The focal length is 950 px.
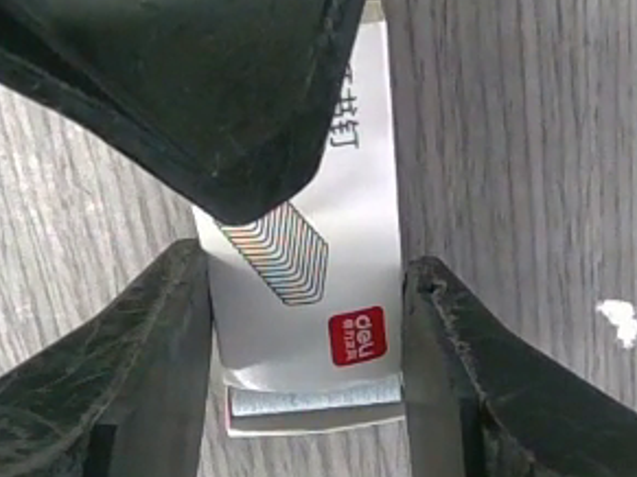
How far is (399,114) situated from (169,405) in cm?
6.4

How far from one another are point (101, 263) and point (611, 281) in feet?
0.276

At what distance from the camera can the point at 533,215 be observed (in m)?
0.153

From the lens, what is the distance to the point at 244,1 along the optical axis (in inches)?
3.47

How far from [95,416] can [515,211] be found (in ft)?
0.292

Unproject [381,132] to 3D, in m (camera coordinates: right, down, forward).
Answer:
(0.009, -0.015, 0.129)

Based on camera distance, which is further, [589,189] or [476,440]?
[589,189]

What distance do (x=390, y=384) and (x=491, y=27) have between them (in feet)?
0.183

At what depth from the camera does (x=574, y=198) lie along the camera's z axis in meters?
0.151

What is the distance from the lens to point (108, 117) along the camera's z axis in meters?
0.092

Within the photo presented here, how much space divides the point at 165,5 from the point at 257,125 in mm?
19

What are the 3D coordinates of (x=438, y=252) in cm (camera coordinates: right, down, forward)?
(2.0, 0.2, 15.5)

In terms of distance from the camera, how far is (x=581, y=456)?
0.234ft

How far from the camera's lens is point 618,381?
166 millimetres

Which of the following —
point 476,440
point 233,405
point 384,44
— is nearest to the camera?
point 476,440

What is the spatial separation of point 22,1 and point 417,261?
0.081 metres

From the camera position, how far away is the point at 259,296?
13.9cm

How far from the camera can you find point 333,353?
14.3cm

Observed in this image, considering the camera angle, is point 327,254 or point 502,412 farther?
point 327,254

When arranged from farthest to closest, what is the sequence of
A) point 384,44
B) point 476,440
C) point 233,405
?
1. point 233,405
2. point 384,44
3. point 476,440

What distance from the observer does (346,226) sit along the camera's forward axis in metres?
0.134

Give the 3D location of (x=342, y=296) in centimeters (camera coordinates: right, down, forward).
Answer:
(0.3, 0.8, 13.9)
